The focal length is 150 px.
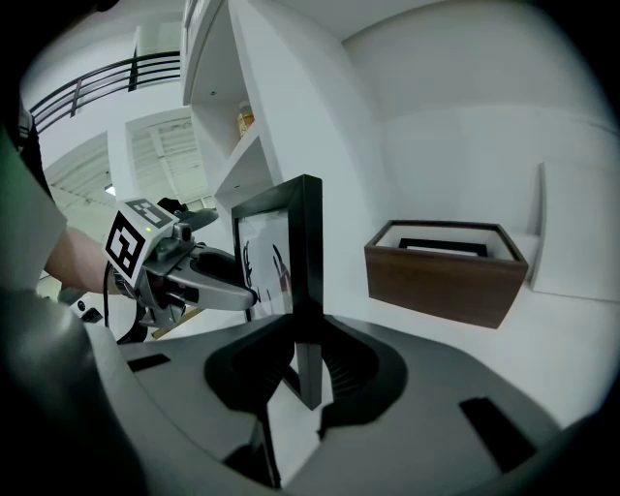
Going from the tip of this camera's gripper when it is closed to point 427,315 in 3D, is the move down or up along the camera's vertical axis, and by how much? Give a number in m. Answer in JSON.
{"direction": "down", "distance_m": 0.044}

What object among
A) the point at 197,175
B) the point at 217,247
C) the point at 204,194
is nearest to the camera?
the point at 217,247

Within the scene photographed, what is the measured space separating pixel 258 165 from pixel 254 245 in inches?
4.86

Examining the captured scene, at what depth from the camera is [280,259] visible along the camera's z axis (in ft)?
0.382

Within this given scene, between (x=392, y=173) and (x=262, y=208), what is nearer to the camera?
(x=262, y=208)

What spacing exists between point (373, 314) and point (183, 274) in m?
0.250

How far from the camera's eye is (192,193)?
309.2 centimetres

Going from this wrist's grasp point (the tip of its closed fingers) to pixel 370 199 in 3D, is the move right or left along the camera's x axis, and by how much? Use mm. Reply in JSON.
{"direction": "right", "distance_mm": 95}

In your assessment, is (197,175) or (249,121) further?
(197,175)

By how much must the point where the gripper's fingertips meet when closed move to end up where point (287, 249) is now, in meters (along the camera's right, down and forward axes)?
(-0.011, -0.050, 0.003)

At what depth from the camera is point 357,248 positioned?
192 millimetres

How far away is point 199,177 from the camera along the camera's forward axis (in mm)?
2897

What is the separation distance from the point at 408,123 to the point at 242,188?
369 millimetres

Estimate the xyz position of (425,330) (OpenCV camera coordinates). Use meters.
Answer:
(0.147, 0.109, 0.144)

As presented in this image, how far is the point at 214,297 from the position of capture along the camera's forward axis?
0.132m

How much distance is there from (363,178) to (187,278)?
0.800ft

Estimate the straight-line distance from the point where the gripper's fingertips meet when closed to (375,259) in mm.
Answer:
134

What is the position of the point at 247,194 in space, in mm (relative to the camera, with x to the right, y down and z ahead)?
(-156, -127, 334)

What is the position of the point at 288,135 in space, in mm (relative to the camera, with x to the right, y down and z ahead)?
(-19, -91, 103)

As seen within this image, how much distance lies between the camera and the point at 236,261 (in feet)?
0.599

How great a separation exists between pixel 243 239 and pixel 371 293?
20.5 centimetres

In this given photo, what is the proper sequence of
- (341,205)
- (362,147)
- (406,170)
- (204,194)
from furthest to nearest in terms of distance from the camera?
(204,194) > (406,170) > (362,147) > (341,205)

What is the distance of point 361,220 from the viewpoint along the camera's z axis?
0.191 metres

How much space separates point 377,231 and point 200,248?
280 millimetres

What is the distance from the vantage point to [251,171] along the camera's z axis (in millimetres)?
210

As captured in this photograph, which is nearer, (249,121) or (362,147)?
(362,147)

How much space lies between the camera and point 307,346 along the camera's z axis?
0.098 meters
